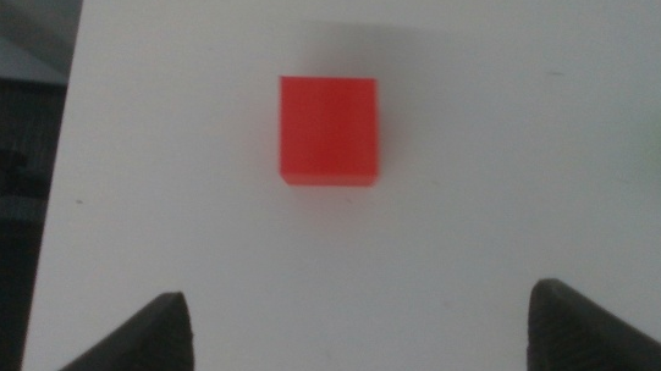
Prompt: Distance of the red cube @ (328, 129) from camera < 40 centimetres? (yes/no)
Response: yes

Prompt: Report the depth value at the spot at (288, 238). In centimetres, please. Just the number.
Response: 32.4

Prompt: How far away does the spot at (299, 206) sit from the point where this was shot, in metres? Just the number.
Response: 0.328

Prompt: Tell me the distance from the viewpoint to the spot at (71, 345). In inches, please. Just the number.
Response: 12.4

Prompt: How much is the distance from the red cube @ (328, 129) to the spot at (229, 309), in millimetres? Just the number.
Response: 120

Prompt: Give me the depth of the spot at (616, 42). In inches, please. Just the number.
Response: 13.7

